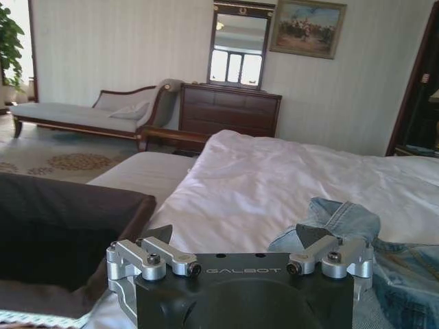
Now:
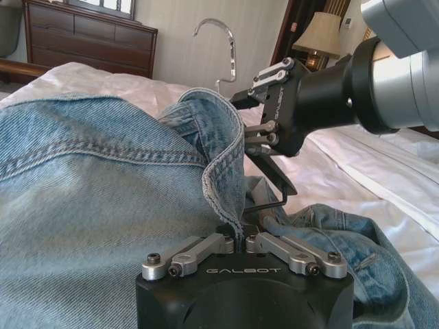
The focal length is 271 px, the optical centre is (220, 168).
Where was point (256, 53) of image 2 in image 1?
[380, 108]
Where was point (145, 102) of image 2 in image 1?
[294, 162]
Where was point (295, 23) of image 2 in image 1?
[426, 74]
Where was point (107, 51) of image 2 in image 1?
[238, 117]
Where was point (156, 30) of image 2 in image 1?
[280, 96]
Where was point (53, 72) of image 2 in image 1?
[217, 139]
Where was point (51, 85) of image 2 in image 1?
[221, 150]
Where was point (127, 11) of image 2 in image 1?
[255, 84]
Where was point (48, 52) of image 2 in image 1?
[193, 121]
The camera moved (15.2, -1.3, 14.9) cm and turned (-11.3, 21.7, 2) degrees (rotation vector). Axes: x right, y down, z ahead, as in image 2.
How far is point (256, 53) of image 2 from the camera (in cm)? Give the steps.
In image 1: (380, 108)
Lens distortion: small
With the camera's turn undone = (380, 108) rotated by (11.3, -21.7, -2) degrees = (265, 57)
Shift in x = 265 - 256 = 9 px, too small to triangulate
Estimated depth ≈ 360.4 cm
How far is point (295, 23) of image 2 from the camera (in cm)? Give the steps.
In image 1: (426, 74)
Lens distortion: small
With the camera's turn undone = (426, 74) rotated by (11.3, -21.7, -2) degrees = (302, 28)
Shift in x = 302 - 295 = 7 px, too small to triangulate
Estimated depth ≈ 338.7 cm
